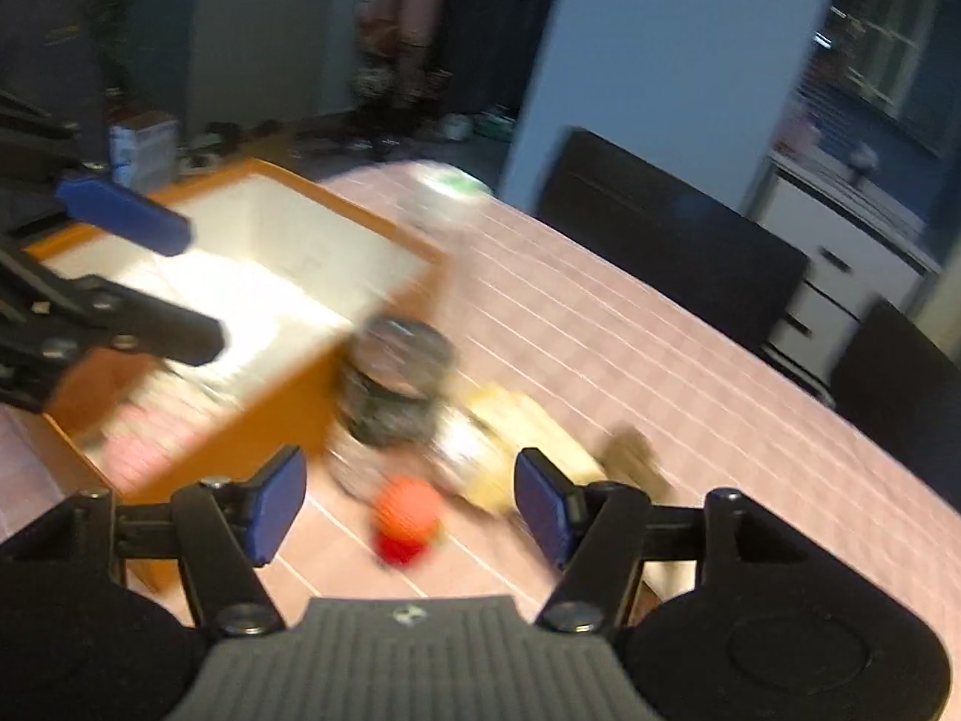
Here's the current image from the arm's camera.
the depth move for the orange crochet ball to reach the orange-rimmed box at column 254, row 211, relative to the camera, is farther
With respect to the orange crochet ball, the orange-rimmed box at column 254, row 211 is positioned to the left in the frame.
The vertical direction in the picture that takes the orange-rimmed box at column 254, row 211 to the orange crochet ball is down.
